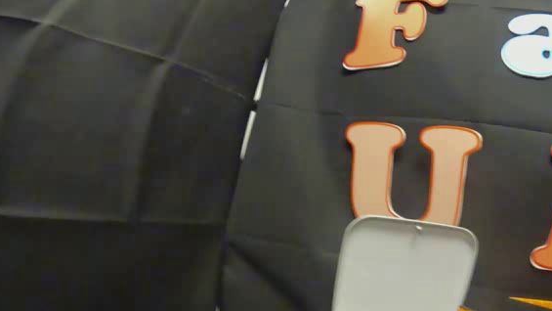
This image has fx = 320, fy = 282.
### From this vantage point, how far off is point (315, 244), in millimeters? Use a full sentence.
From where the picture was taken, point (315, 244) is about 732 millimeters away.

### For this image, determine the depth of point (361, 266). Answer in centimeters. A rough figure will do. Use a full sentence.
Looking through the camera, point (361, 266) is about 40 centimeters away.

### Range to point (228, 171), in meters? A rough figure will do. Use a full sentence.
Measured from the camera, point (228, 171) is 0.83 meters away.

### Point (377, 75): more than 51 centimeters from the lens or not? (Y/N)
Y

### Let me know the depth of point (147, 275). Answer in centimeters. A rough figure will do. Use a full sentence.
The camera is separated from point (147, 275) by 63 centimeters.

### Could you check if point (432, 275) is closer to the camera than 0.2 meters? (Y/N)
N

